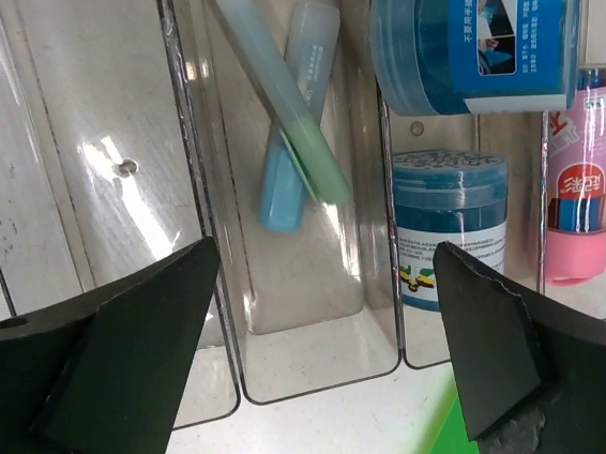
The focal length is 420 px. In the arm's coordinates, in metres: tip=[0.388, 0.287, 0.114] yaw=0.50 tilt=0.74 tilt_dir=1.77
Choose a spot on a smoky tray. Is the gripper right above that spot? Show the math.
Smoky tray: pixel (86, 153)
Spot straight below the gripper: (295, 209)
Error right in the picture ≈ -0.101 m
Error up in the picture ≈ 0.029 m
Picture right, in the arm's axes = (cos(yaw), sin(yaw)) = (cos(0.50), sin(0.50)) = (0.878, 0.479)
Picture up, in the arm's axes = (-sin(yaw), cos(yaw)) = (-0.479, 0.878)
Move = error right × picture right + error up × picture up = -0.101 × (0.878, 0.479) + 0.029 × (-0.479, 0.878) = (-0.103, -0.023) m
Target = tip + move = (0.388, 0.287) + (-0.103, -0.023) = (0.285, 0.264) m
Distance to move = √((-0.103)² + (-0.023)²) = 0.106 m
Lined up (within 0.02 m)? 0.106 ≥ 0.02, so no
